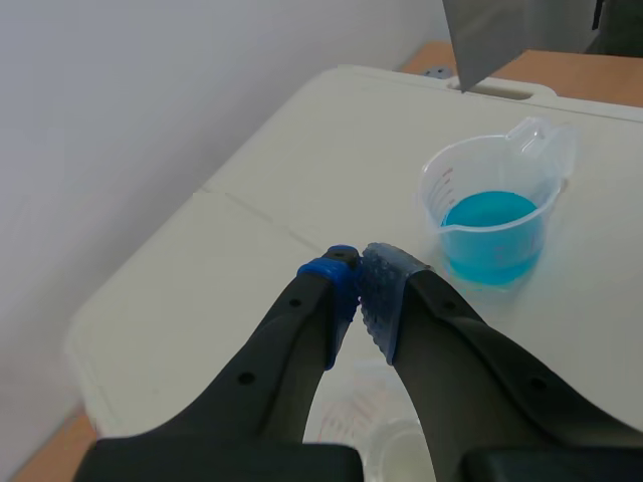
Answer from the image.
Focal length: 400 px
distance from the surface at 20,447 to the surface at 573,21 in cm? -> 189.7 cm
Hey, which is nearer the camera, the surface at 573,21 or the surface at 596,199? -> the surface at 596,199
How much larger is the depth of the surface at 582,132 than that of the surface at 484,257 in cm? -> 7.9 cm
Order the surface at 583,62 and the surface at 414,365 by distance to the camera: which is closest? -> the surface at 414,365
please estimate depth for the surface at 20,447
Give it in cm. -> 65.8 cm
